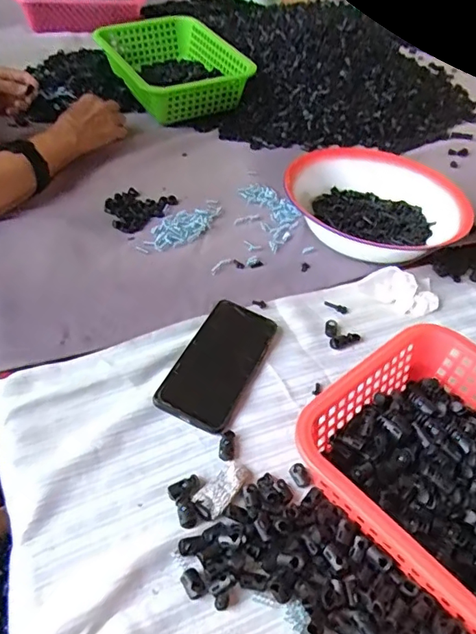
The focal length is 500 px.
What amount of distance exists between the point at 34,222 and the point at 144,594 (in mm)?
460

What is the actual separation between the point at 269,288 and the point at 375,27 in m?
0.680

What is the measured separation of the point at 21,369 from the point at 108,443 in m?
0.123

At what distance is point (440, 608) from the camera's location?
36.8 cm

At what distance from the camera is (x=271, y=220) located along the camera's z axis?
717 mm

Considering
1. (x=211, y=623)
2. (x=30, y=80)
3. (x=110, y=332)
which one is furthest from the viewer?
(x=30, y=80)

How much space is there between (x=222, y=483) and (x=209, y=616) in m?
0.101

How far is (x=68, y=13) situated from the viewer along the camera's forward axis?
44.38 inches

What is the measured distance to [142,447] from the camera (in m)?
0.457

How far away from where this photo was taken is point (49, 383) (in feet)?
1.608

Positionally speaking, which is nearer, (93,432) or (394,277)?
(93,432)

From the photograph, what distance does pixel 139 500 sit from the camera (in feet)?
1.392

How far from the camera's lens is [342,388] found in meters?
0.429

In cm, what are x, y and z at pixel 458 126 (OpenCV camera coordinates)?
(43.8, -37.9, 99.4)

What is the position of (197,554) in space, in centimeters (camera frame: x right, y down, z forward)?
(-3.2, 18.5, 39.1)

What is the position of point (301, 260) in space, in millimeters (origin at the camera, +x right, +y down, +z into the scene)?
(84, -75, 661)

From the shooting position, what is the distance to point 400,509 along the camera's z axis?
0.392 m

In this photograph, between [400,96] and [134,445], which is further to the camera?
[400,96]

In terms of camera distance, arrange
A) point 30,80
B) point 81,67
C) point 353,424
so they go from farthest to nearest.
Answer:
point 81,67, point 30,80, point 353,424

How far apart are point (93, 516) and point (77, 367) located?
15.3cm

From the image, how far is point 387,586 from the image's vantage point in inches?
15.13

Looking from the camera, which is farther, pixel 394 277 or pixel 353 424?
pixel 394 277

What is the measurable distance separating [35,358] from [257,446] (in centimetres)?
23.9
